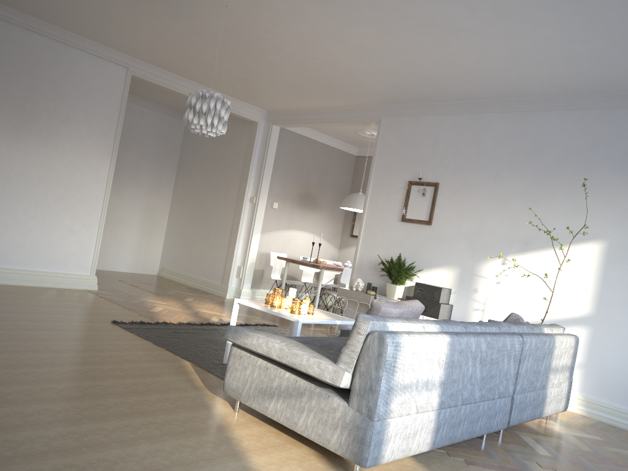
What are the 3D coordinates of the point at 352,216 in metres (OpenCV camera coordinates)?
(0.67, -0.49, 9.46)

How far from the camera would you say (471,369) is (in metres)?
2.98

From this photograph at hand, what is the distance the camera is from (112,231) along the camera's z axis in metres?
8.64

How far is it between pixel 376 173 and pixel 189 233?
144 inches

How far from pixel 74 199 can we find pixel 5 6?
2.04 meters

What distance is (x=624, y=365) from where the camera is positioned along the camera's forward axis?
448 cm

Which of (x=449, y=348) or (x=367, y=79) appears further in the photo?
(x=367, y=79)

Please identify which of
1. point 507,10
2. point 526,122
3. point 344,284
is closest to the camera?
point 507,10

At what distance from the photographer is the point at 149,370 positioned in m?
3.61

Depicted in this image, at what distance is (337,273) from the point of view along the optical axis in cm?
921

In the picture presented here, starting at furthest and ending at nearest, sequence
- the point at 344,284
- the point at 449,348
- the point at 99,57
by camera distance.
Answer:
1. the point at 344,284
2. the point at 99,57
3. the point at 449,348

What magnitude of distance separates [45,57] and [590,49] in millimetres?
5243

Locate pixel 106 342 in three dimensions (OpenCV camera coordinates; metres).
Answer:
(-1.58, 0.75, 4.13)

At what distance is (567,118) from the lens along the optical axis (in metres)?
5.04

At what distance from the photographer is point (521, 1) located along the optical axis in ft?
11.4

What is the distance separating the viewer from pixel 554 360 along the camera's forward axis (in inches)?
153

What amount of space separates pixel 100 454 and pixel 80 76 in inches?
197

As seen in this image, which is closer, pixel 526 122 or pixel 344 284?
pixel 526 122

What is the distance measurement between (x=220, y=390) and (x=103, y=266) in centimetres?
587

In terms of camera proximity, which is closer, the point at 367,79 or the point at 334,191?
the point at 367,79

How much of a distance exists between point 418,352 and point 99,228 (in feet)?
16.3

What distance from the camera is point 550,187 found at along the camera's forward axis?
507 centimetres

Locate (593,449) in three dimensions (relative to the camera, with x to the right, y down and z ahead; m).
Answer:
(1.89, 1.38, 3.67)
